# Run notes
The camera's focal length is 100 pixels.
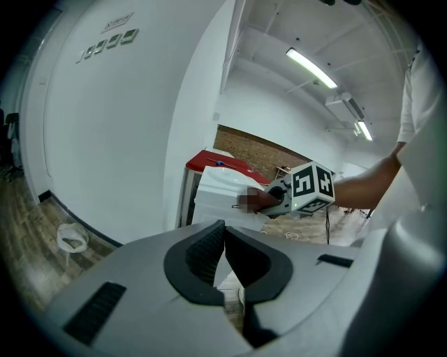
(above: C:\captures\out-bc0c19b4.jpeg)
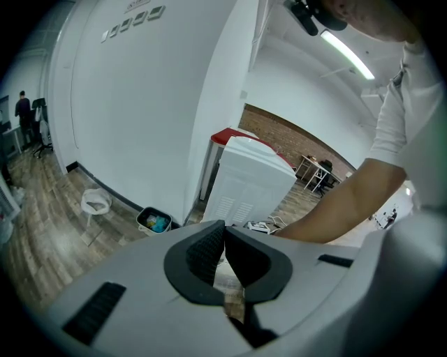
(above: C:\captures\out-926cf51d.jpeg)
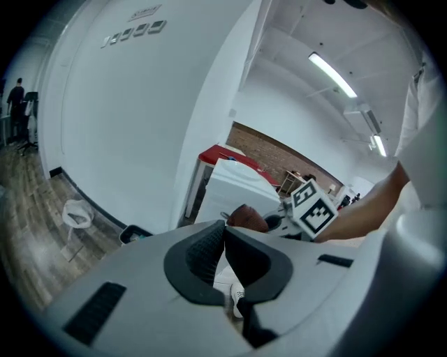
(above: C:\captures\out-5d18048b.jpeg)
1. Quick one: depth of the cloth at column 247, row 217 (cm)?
22.3
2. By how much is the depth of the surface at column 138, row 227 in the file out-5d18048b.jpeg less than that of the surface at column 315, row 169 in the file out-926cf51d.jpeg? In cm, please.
216.4
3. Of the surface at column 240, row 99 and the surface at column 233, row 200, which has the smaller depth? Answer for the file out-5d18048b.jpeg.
surface at column 233, row 200
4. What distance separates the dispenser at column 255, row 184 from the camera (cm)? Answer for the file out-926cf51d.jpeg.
35.5
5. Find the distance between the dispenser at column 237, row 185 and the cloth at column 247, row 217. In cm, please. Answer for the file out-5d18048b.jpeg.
12.5
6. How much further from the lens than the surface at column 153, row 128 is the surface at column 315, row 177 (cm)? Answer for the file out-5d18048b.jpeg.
269.5
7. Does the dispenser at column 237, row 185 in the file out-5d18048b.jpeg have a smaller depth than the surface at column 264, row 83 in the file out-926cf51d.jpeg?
Yes.
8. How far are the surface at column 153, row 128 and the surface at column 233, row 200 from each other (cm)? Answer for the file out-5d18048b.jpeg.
44.7
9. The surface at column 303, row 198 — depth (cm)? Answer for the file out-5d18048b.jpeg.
16.6
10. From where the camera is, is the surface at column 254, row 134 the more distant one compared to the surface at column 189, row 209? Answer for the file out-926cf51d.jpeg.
Yes.
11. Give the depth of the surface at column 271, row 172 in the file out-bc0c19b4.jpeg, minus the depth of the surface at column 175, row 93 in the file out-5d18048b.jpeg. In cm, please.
295.2
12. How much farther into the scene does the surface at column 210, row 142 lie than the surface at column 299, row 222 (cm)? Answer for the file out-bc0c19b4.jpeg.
86.4
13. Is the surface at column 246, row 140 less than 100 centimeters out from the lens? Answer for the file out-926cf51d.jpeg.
Yes.
